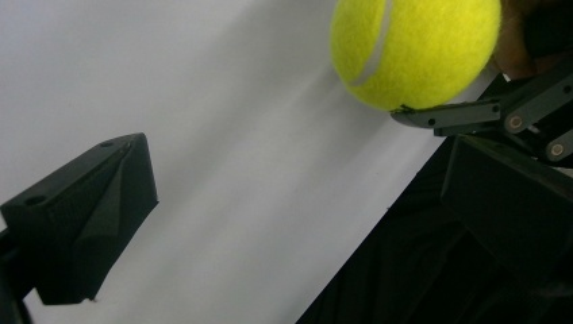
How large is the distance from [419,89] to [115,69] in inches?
6.11

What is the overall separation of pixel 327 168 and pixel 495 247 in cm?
14.0

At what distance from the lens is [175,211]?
0.596ft

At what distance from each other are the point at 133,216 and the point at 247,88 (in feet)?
0.417

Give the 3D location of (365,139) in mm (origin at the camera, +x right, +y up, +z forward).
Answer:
(58, 17, 217)

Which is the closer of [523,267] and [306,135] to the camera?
[523,267]

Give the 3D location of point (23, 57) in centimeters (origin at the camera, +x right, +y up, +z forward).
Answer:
(-13.2, 5.3, 14.7)

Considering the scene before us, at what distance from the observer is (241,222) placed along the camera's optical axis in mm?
196

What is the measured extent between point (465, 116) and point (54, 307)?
0.787ft

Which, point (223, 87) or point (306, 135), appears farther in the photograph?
point (306, 135)

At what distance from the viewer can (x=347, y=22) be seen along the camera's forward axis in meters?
0.118

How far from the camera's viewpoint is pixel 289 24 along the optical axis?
7.34 inches

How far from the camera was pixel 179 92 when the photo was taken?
0.172 meters

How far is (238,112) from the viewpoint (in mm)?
185

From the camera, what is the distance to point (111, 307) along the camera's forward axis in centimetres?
17.8

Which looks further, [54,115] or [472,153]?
[54,115]

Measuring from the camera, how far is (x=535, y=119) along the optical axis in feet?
0.421
